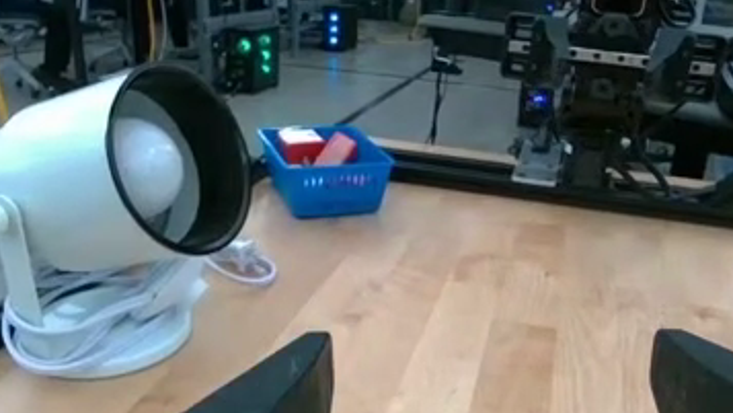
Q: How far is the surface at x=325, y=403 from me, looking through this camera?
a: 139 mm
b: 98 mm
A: b
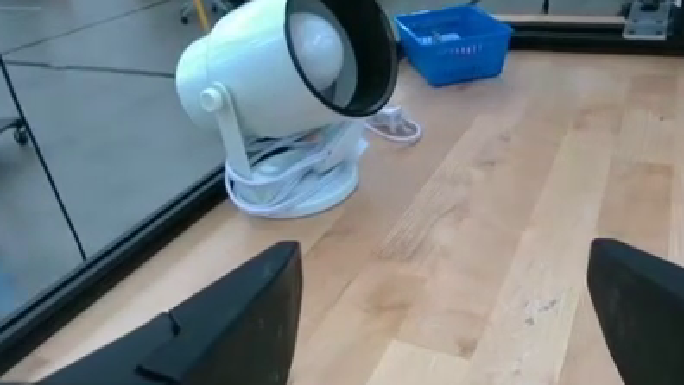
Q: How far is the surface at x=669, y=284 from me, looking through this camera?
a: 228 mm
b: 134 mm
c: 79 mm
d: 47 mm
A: c
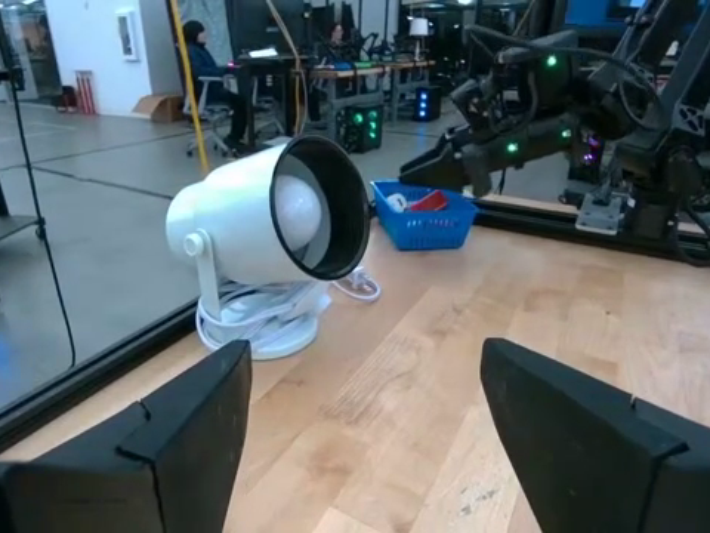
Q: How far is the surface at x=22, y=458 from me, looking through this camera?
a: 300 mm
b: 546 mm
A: a
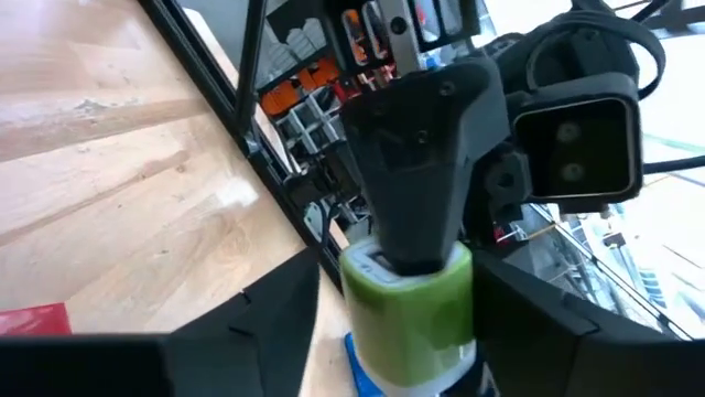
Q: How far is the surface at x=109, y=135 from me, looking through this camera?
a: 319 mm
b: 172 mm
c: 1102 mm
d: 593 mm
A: a
